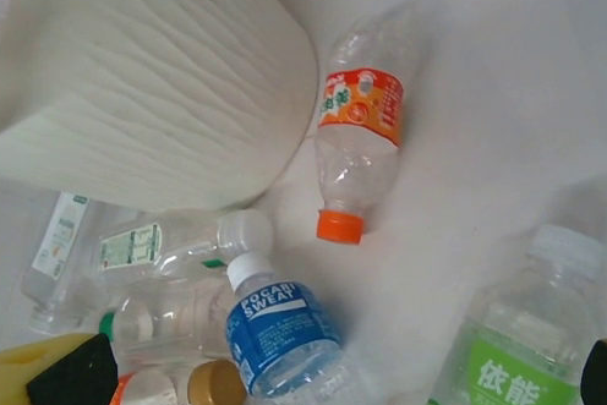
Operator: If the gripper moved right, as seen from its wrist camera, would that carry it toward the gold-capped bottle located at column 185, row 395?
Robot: No.
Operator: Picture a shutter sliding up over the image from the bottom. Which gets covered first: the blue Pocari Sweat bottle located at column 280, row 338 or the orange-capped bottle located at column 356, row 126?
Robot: The blue Pocari Sweat bottle.
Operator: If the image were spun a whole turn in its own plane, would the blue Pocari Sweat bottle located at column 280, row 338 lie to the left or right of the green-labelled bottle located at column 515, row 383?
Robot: Left.
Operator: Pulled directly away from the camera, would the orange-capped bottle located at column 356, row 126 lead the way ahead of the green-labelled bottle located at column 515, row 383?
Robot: Yes.
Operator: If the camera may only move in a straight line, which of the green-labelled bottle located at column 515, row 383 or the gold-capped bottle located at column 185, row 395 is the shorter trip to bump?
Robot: The green-labelled bottle.
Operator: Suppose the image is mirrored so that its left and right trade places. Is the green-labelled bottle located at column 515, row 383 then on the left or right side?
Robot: Left.
